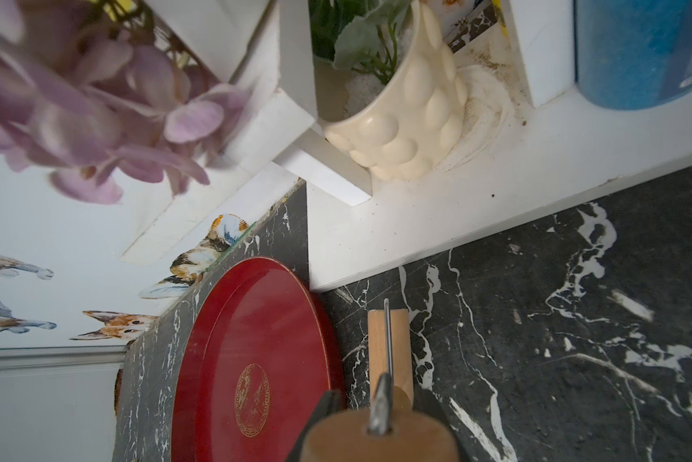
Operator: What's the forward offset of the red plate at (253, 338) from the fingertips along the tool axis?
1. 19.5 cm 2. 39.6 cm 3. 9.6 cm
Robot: 1.
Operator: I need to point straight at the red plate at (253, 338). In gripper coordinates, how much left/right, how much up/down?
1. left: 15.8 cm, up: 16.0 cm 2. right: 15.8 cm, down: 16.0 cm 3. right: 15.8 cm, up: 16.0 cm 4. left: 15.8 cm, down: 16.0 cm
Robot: 4.
